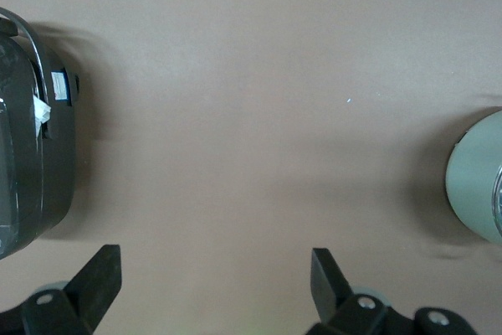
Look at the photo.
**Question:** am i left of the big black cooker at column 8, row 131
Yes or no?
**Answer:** No.

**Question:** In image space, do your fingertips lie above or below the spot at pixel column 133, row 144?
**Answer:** Below.

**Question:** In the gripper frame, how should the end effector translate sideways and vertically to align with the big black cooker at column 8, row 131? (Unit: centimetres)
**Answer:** Left: 29.6 centimetres, then up: 5.3 centimetres.

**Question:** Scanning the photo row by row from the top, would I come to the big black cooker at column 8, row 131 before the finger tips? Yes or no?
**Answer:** Yes.

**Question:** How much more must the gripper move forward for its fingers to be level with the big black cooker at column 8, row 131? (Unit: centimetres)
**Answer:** 27.1 centimetres.

